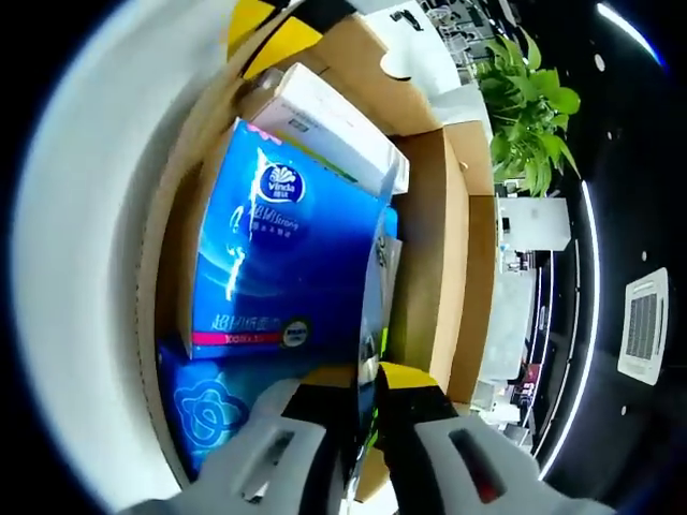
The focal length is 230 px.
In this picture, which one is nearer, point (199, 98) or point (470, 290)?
point (199, 98)

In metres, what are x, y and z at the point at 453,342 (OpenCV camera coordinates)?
(0.113, 0.096, 0.241)

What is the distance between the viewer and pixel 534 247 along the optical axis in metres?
3.706

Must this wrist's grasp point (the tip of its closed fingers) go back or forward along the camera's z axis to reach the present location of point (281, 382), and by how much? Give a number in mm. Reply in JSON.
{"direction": "back", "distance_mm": 41}

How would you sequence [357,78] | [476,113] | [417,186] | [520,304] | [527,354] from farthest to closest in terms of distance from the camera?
[527,354]
[520,304]
[476,113]
[417,186]
[357,78]

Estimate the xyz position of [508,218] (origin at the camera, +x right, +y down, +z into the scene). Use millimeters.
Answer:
(3232, -938, 4070)

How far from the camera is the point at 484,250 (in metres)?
0.274

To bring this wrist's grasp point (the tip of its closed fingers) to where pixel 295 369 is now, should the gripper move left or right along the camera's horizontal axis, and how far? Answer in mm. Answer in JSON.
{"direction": "left", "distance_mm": 42}

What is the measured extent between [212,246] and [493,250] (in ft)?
1.008

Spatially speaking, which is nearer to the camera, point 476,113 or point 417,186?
point 417,186

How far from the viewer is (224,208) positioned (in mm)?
70

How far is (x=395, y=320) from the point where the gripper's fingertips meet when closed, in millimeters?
41

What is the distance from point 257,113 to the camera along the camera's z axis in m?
0.085

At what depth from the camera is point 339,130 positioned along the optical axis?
10.7cm

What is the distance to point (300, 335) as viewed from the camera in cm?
10.0

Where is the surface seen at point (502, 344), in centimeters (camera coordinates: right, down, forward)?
(62.0, 35.7, 78.4)

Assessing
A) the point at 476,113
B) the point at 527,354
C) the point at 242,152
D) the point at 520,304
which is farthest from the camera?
the point at 527,354

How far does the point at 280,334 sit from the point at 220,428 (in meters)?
0.055

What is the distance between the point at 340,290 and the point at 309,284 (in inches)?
0.84

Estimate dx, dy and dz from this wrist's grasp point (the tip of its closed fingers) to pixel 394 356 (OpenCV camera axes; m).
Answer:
(0.016, 0.016, 0.031)

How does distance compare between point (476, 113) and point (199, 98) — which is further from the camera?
point (476, 113)

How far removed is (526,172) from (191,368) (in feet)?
1.854

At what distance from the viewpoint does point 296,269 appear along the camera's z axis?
97 millimetres

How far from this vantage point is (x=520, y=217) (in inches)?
154.47

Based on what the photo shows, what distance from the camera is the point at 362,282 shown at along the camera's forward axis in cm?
13.3

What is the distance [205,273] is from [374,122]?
0.589 feet

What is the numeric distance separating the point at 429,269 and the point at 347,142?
0.103 meters
